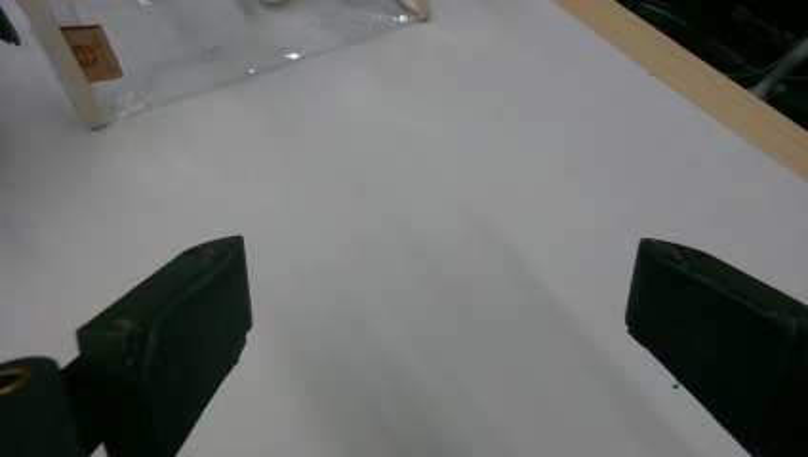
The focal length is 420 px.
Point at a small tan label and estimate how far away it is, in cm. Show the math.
Position in the image: (84, 37)
Endpoints: (76, 59), (108, 43)
Apparent size = sqrt((108 - 76)**2 + (59 - 43)**2) = 36 px
True size ~ 1.9 cm
Distance from the camera = focal length * true size / apparent size = 420 * 1.9 / 36 = 22.2 cm
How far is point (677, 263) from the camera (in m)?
0.08
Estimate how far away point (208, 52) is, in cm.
28.7
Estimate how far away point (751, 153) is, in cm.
29.0
